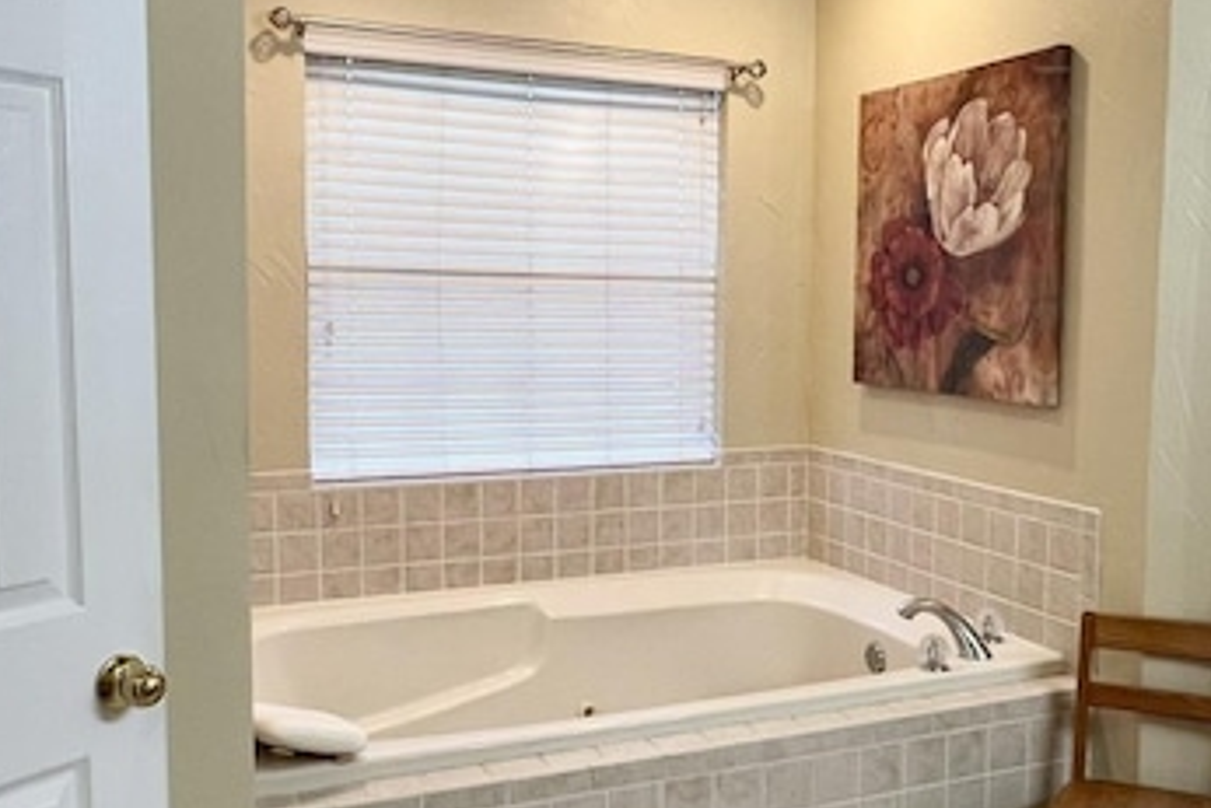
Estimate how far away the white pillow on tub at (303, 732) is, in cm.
207.4
